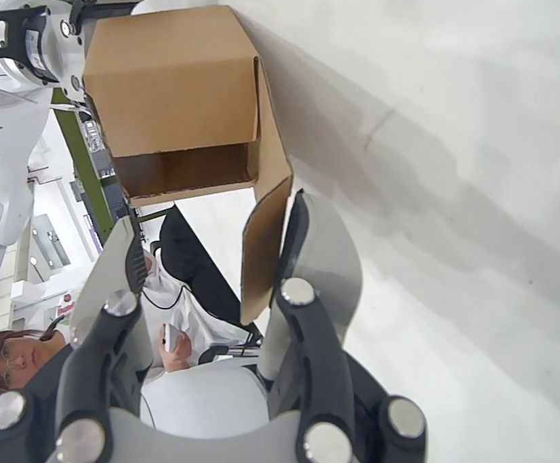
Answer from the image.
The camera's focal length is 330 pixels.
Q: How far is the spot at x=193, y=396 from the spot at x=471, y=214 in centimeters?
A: 49.5 centimeters
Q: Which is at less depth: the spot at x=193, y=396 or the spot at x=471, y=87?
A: the spot at x=471, y=87
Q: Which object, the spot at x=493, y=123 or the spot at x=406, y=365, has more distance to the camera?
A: the spot at x=406, y=365
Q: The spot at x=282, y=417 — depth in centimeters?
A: 6.6 centimeters
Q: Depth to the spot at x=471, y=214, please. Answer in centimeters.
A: 11.7 centimeters
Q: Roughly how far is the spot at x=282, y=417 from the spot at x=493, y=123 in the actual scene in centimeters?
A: 9.7 centimeters
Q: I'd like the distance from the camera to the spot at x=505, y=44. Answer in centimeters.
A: 8.9 centimeters
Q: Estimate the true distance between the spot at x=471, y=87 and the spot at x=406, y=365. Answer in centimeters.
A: 13.8 centimeters
